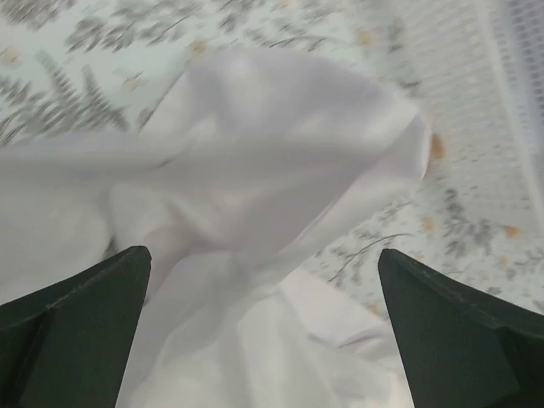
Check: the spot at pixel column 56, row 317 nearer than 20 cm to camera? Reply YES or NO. YES
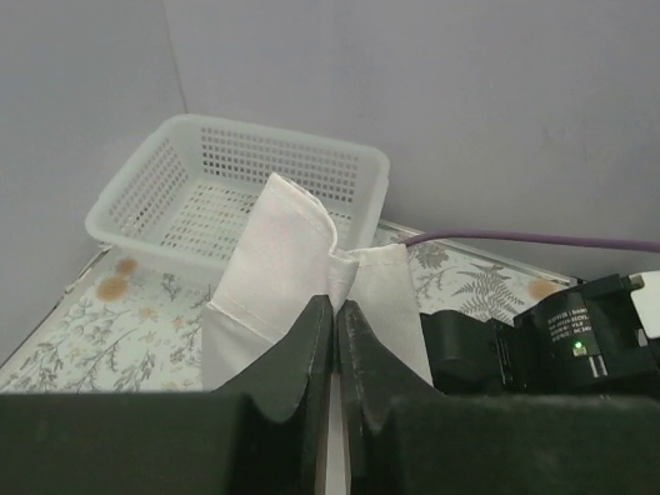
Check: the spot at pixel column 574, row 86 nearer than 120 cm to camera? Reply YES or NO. YES
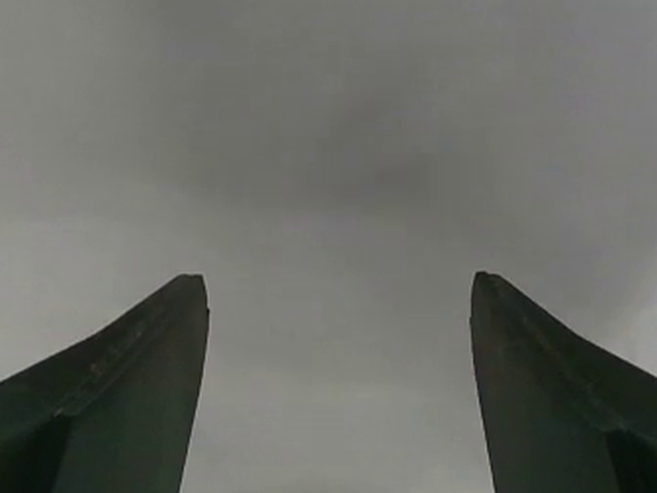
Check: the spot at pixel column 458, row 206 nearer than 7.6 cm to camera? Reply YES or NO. NO
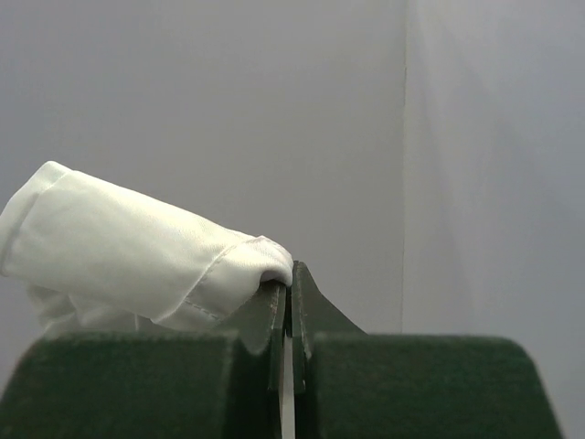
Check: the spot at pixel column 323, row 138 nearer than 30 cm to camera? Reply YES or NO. NO
